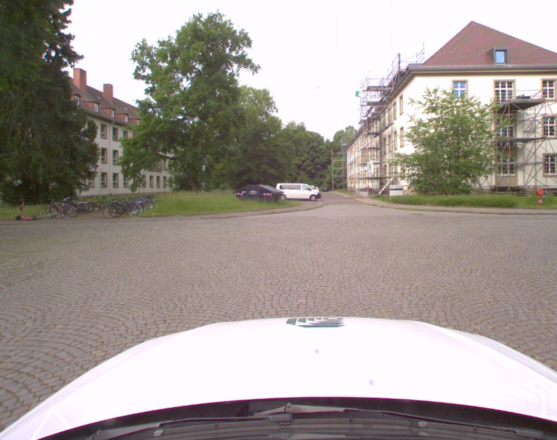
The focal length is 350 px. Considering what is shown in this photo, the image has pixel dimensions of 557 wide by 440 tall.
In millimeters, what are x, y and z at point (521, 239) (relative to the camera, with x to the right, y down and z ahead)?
(6675, 527, 9065)

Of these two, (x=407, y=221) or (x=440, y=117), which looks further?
(x=440, y=117)

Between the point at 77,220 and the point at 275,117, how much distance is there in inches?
1902

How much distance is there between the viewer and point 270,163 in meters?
59.8

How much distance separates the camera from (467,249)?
25.7 feet

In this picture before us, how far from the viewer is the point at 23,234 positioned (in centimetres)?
1404

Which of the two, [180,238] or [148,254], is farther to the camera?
[180,238]

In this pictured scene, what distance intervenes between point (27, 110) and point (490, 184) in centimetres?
3887

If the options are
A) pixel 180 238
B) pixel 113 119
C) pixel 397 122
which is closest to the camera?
pixel 180 238

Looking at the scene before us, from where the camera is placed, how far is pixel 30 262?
27.6 feet

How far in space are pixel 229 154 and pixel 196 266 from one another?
122ft

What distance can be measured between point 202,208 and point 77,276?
15.6 m

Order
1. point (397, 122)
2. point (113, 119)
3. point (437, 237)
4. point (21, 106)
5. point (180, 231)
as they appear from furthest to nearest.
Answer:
1. point (113, 119)
2. point (397, 122)
3. point (21, 106)
4. point (180, 231)
5. point (437, 237)

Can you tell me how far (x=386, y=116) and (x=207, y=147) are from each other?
930 inches

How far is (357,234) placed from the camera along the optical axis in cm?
1054

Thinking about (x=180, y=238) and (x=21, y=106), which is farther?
(x=21, y=106)

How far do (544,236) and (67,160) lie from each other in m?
30.3

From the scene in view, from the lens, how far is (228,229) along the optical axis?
12975 mm

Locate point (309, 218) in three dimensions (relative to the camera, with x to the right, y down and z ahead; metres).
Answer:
(1.51, -0.12, 16.00)

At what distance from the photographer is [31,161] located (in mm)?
24894

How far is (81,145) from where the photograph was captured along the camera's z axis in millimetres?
30528

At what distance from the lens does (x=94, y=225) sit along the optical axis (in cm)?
1679

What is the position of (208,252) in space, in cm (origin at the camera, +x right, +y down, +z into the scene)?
(-159, 73, 855)
